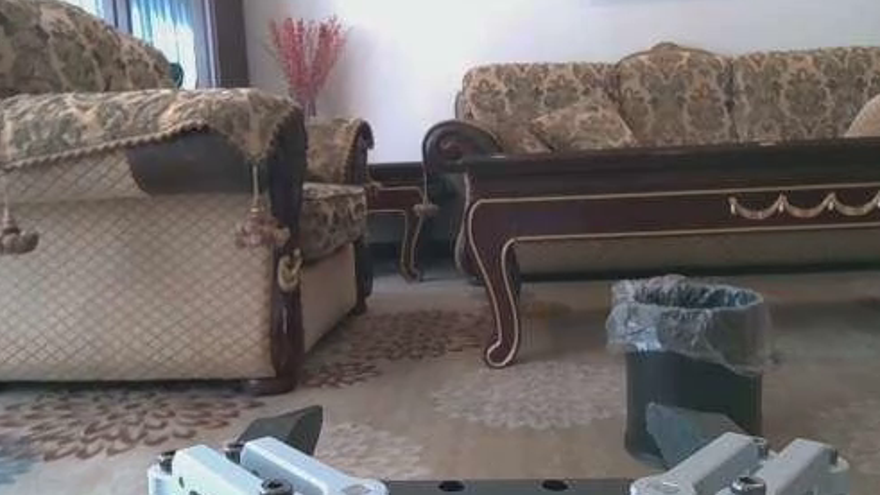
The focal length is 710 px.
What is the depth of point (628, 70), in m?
3.327
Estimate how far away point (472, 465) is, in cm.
115.4
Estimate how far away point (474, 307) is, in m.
2.395
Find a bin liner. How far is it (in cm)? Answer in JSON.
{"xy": [717, 323], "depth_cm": 101.6}
